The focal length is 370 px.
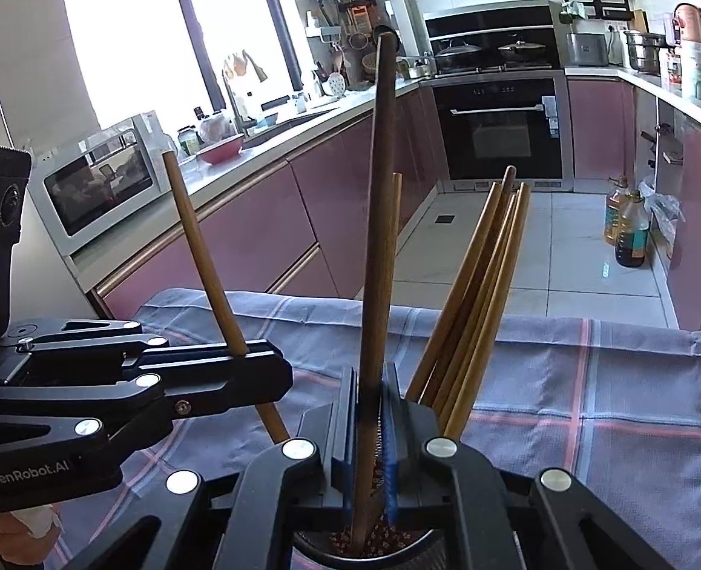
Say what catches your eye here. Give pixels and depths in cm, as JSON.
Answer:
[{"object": "checked blue-grey cloth", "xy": [634, 400], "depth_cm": 20.3}]

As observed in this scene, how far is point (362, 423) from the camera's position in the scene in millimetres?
105

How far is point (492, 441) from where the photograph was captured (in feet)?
0.76

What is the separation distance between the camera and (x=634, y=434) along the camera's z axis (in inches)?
7.23

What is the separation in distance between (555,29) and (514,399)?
2.55m

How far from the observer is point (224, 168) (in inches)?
39.14

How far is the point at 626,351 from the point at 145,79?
1784mm

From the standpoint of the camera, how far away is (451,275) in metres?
1.64

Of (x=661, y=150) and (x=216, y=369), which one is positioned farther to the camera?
(x=661, y=150)

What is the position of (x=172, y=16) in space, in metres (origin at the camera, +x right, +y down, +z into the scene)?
(-0.865, -1.284, 1.284)

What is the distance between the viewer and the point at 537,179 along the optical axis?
2.03m

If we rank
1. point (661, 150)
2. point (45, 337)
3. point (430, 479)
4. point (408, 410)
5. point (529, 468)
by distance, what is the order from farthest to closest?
point (661, 150) → point (529, 468) → point (45, 337) → point (408, 410) → point (430, 479)

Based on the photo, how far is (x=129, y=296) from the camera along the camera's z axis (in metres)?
0.69

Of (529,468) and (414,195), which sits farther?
(414,195)

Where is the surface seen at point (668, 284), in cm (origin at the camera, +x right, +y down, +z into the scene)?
(118.7, -0.5, 101.8)

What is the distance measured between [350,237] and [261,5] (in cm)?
166.8

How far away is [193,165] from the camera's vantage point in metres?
1.13

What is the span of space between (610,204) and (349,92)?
164.3cm
